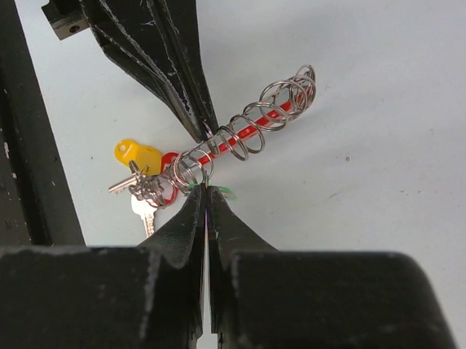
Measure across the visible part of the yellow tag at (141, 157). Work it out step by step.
Physical size ≈ 4.5 cm
Endpoints: (114, 148), (161, 164)
Size in pixels = √((161 − 114)² + (164 − 148)²) = 50 px
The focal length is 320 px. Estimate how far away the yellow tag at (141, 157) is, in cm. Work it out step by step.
Distance = focal length × physical size ÷ size in pixels = 320 × 4.5 ÷ 50 = 28.8 cm
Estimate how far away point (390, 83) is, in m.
0.31
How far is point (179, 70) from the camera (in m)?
0.15
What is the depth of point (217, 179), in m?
0.29
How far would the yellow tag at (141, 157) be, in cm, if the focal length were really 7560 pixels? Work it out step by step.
Distance = focal length × physical size ÷ size in pixels = 7560 × 4.5 ÷ 50 = 680.4 cm
